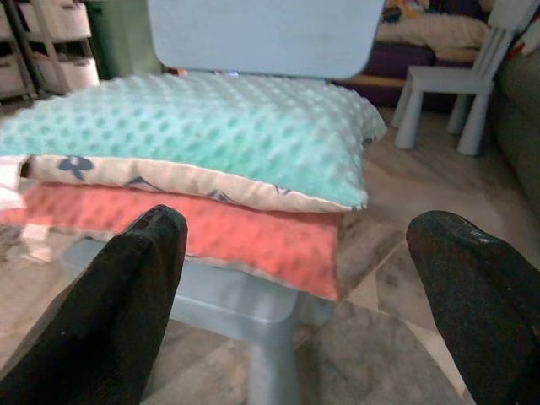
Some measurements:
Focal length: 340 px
| further back: pixel (147, 137) or pixel (332, 374) | pixel (332, 374) |
| closer to viewer pixel (186, 203) vs pixel (72, 255) | pixel (186, 203) |
| sensor-to-pixel (224, 389) distance (cm) | 60 |
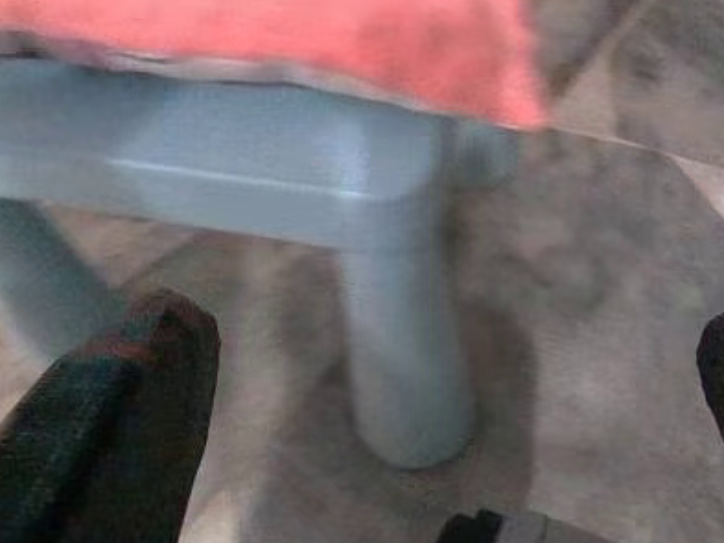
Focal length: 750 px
| further back: pixel (297, 507) or pixel (126, 448) | pixel (297, 507) |
| closer to viewer pixel (54, 394) vs pixel (511, 78) | pixel (54, 394) |
| sensor-to-pixel (109, 4) distance (cm) | 29 |
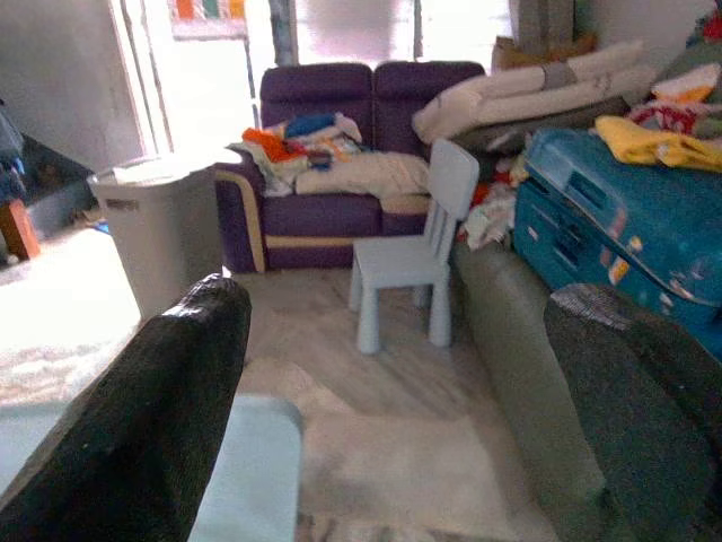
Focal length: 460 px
| further back: pixel (616, 238) or pixel (510, 217) | pixel (510, 217) |
| closer to viewer pixel (449, 226) vs pixel (446, 523) | pixel (446, 523) |
| sensor-to-pixel (649, 241) distance (cm) | 69 |
